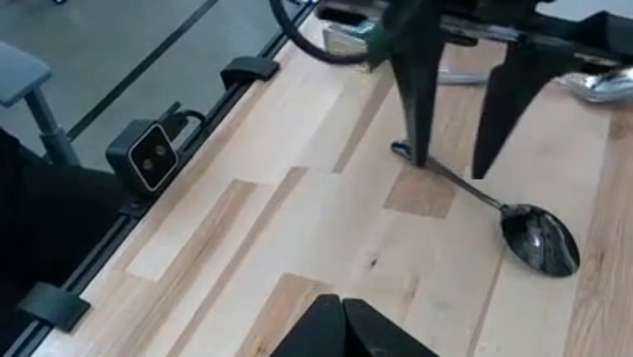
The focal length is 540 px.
The depth of the spot at (514, 143) is 42 cm.
The camera sees the spot at (336, 88) at a depth of 52 cm.
Comparing the spot at (358, 161) with the spot at (250, 278), the object at greater depth is the spot at (358, 161).
The camera sees the spot at (371, 141) at a depth of 45 cm.
The z-distance from the camera to the spot at (550, 153) is 40 cm.
The distance between the lens and the spot at (344, 27) is 53 cm.
The distance of the spot at (336, 88) from the spot at (344, 27) is about 6 cm.
The vector from the spot at (250, 278) to the spot at (358, 161) has a length of 13 cm.
